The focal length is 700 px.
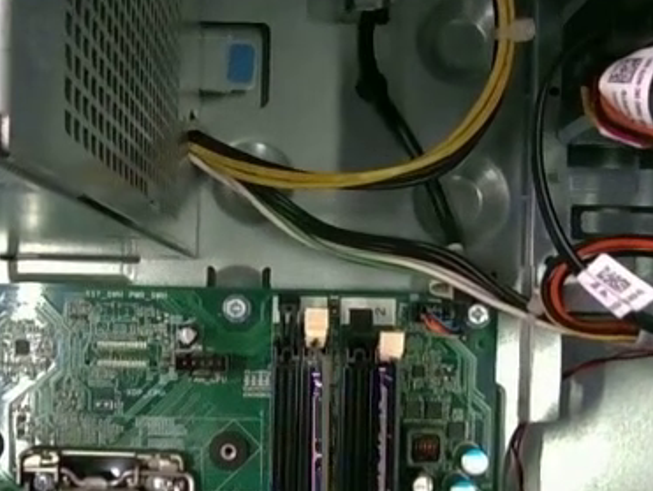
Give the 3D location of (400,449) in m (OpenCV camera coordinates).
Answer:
(0.022, 0.060, 0.201)

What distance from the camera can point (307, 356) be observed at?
20.2cm

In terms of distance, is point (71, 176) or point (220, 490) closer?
point (71, 176)

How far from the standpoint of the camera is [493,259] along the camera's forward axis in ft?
0.731

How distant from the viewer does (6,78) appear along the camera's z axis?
7.0cm

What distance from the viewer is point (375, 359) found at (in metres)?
0.197

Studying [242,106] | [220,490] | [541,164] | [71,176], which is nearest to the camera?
[71,176]

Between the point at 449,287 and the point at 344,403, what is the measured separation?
4.7 centimetres

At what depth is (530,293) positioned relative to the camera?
21.8 centimetres

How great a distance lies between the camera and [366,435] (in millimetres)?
198

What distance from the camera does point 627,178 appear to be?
22.3 centimetres

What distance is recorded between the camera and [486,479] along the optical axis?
20.4cm

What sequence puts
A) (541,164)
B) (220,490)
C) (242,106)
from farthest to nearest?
(242,106)
(220,490)
(541,164)

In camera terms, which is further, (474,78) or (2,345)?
(474,78)

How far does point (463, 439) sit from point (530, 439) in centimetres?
2.9

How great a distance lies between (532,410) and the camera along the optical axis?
0.707ft

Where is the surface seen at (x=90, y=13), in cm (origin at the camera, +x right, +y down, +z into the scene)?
(-3.4, -3.3, 10.1)

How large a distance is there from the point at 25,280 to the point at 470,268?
13.4 centimetres

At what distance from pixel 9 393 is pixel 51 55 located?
15.0 cm

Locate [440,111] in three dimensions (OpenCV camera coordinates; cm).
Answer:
(3.5, -4.1, 22.7)

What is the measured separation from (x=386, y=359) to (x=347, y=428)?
0.082ft

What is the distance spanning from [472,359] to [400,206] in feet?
0.170
